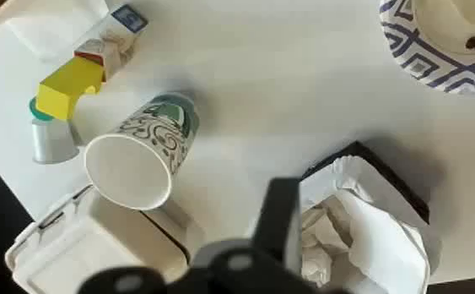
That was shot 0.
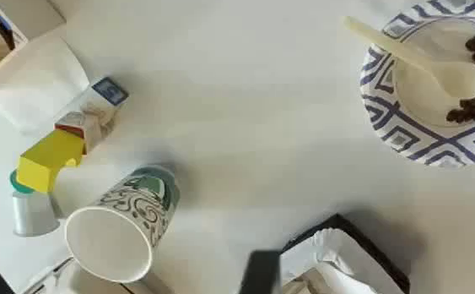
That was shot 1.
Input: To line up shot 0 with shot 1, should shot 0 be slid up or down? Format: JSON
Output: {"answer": "down"}
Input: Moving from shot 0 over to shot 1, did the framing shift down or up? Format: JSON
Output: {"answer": "up"}
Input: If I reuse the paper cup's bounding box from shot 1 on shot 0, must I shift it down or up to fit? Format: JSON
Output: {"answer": "up"}
